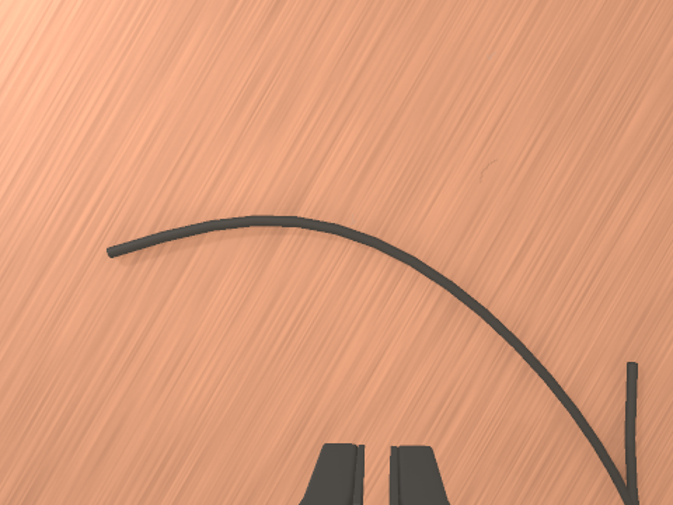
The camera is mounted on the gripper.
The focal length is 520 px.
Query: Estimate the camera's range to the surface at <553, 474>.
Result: About 17.2 centimetres.
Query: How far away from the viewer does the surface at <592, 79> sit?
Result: About 16.3 centimetres.
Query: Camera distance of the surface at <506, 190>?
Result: About 16.5 centimetres.
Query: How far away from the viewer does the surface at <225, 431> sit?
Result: About 17.1 centimetres.
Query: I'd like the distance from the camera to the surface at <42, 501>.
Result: About 17.2 centimetres.
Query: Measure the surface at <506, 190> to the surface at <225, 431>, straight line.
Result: About 11.9 centimetres.
